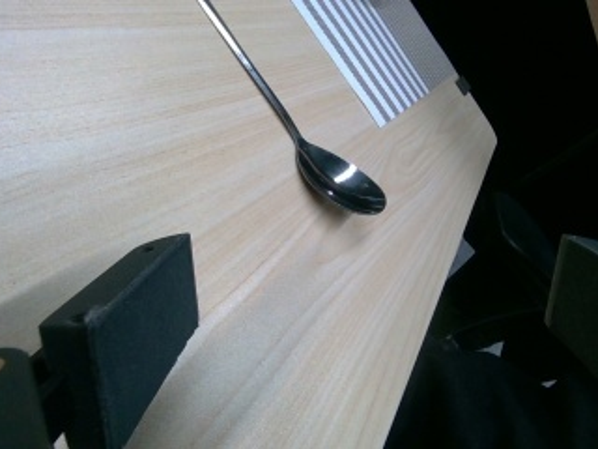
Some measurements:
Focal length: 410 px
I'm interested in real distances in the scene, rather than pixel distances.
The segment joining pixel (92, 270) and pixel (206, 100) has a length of 88 millimetres.
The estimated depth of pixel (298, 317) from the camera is 154 millimetres.
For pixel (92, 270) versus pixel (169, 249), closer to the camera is pixel (169, 249).
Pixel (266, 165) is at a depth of 180 millimetres.
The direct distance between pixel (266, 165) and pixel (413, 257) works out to 106 millimetres.
